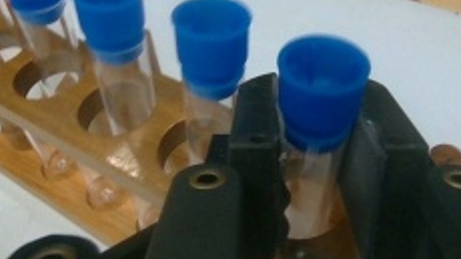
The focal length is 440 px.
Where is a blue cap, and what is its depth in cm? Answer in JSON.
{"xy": [323, 65], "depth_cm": 7.4}
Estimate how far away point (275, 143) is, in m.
0.07
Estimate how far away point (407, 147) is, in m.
0.07
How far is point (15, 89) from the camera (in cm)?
13.6
